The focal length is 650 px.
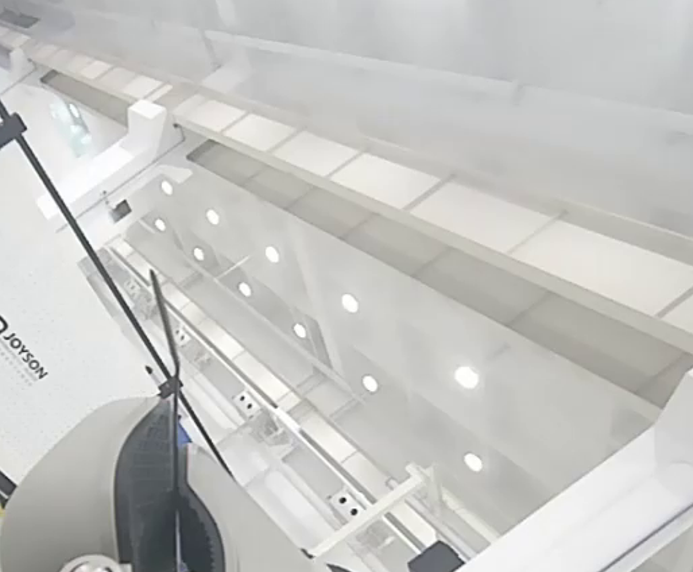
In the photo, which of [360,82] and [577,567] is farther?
[360,82]

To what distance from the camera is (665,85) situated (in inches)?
141.89

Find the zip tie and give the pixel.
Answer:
(175, 432)

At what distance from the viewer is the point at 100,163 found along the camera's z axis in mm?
6463

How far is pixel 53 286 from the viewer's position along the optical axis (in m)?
2.348

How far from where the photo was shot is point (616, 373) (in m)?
3.962

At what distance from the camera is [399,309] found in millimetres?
5318

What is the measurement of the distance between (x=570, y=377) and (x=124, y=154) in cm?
464.6

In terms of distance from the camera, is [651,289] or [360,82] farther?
[360,82]

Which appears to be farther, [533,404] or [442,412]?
[442,412]

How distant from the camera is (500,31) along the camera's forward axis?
13.255 feet

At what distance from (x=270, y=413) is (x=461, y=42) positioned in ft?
10.666

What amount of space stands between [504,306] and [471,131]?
3.651 feet

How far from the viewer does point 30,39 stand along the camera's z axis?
297.25 inches

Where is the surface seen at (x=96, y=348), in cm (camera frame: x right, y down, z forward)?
(-107.3, 24.3, 258.1)

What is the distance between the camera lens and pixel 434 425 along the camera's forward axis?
5.622 metres

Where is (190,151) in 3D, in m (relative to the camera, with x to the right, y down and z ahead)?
(-1.646, -1.427, 6.883)

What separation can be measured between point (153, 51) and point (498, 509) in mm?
5371
